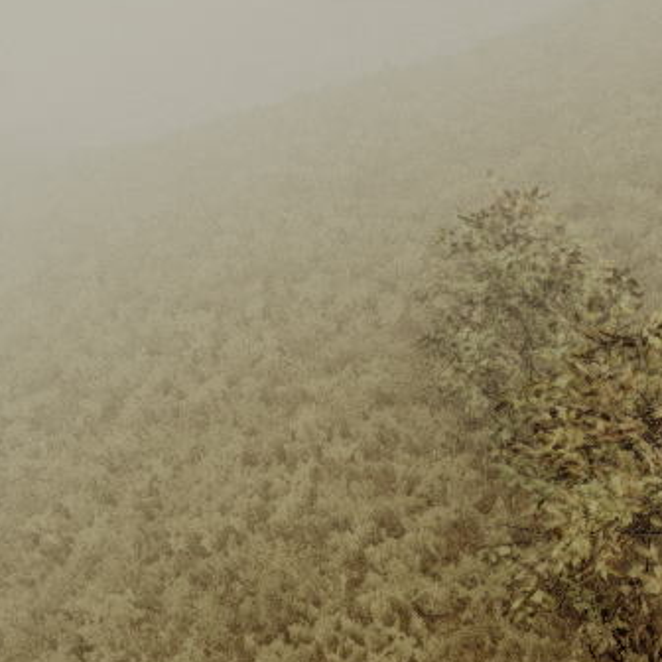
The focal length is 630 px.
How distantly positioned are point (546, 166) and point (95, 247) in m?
10.0

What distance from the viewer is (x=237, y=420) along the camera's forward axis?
8536 millimetres

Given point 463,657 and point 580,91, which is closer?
point 463,657

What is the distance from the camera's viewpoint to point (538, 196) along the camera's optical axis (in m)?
7.51

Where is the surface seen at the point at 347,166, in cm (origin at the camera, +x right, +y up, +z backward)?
(28, 349, -1455)

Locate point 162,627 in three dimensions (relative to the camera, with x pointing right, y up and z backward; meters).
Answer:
(-1.80, -3.17, -6.22)

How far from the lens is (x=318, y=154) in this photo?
54.4ft

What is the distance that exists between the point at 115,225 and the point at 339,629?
515 inches

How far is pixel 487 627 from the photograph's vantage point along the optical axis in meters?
5.53

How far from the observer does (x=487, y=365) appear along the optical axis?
7.56 m

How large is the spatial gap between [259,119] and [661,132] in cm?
1167

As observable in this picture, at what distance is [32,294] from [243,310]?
5440 mm

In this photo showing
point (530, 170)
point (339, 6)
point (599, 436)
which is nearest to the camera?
point (599, 436)

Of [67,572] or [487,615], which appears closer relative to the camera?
[487,615]

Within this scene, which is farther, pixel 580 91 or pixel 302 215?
pixel 580 91

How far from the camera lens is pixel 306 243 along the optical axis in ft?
41.8

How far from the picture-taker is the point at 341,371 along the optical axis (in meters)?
9.14

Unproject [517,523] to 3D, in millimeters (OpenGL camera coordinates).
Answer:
(1842, -1955, -6332)

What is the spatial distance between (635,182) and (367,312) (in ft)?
16.9

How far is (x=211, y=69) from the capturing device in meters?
32.7

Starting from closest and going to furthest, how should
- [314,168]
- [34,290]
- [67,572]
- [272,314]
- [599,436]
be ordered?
[599,436] < [67,572] < [272,314] < [34,290] < [314,168]

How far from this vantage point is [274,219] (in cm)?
1422
